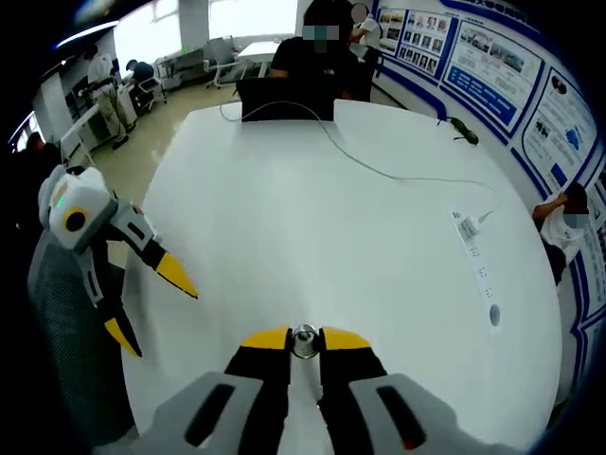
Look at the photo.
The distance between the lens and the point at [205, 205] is 28 centimeters.
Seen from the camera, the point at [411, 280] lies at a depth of 24 centimeters.
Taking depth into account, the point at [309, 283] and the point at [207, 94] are 347 centimeters apart.
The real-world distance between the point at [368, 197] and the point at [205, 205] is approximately 26 centimeters.
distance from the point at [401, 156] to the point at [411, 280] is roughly 29 centimeters
